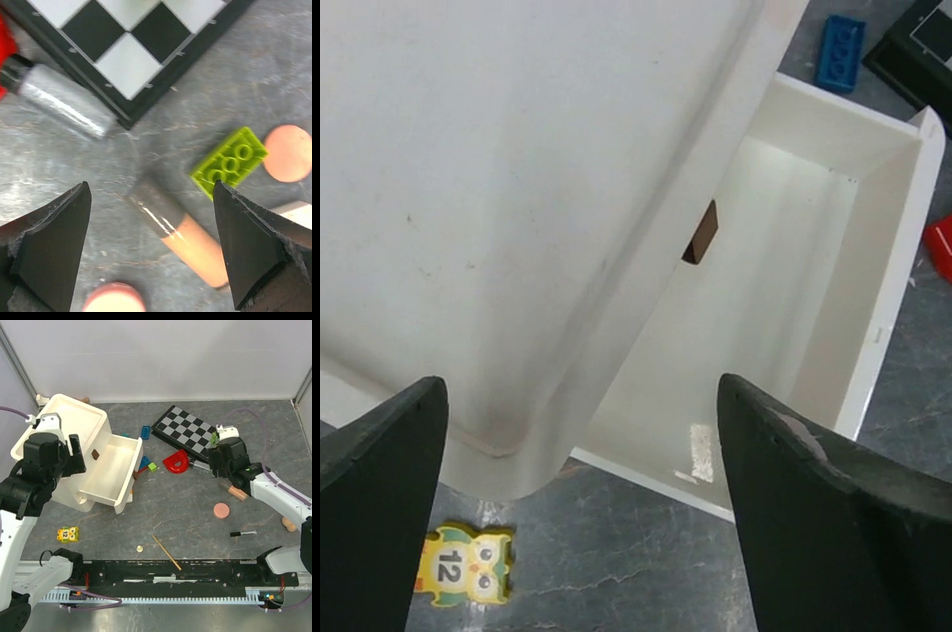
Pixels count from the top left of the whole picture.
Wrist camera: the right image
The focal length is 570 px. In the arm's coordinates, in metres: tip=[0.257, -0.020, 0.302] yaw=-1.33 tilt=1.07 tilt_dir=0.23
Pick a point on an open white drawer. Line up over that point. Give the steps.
Open white drawer: pixel (901, 251)
Where the gripper would land: (579, 397)
Error right in the picture ≈ 0.177 m
Error up in the picture ≈ 0.083 m
Picture right, in the arm's axes = (cos(yaw), sin(yaw)) = (cos(-1.33), sin(-1.33)) = (0.238, -0.971)
Picture up, in the arm's axes = (-sin(yaw), cos(yaw)) = (0.971, 0.238)
Move = error right × picture right + error up × picture up = 0.177 × (0.238, -0.971) + 0.083 × (0.971, 0.238) = (0.123, -0.152) m
Target = tip + move = (0.257, -0.020) + (0.123, -0.152) = (0.380, -0.172) m
Distance to move = √(0.123² + (-0.152)²) = 0.196 m
Lined up before moving (within 0.02 m)? 0.196 ≥ 0.02, so no
